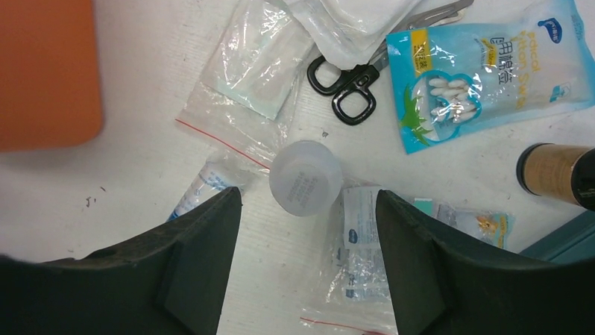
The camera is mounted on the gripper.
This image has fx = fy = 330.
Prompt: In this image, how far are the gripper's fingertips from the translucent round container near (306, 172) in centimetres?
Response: 2.0 centimetres

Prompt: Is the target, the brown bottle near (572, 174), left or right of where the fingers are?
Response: Right

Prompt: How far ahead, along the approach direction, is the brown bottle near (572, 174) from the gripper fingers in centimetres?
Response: 4.6 centimetres

